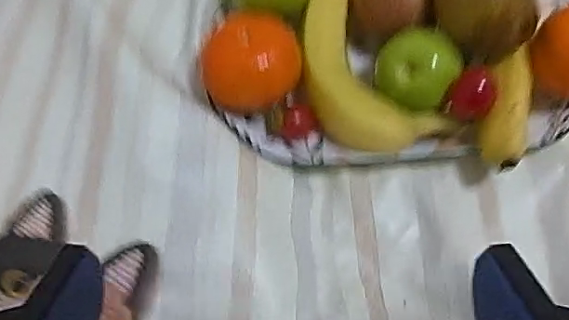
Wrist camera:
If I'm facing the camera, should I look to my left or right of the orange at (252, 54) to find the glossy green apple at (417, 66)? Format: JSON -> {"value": "left"}
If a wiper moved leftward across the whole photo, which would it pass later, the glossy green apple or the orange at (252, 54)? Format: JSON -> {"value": "the orange"}
